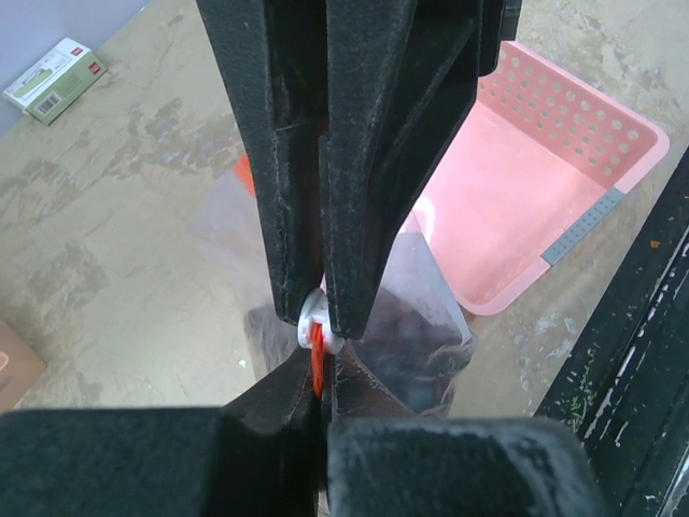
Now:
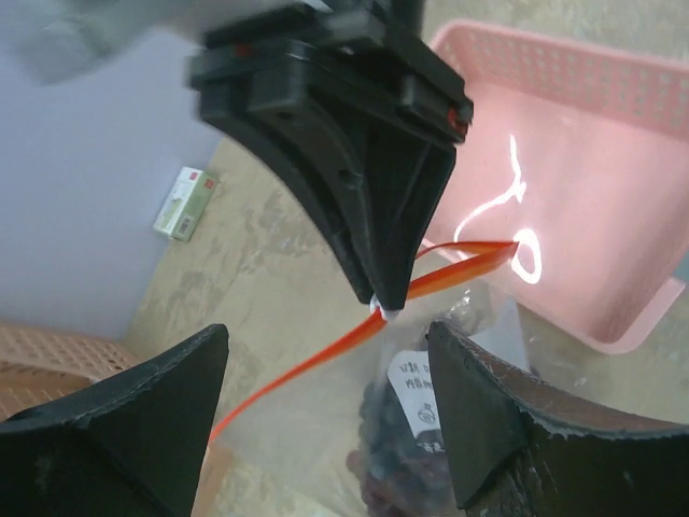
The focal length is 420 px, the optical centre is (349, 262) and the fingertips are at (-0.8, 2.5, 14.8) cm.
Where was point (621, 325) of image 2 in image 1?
[492, 292]
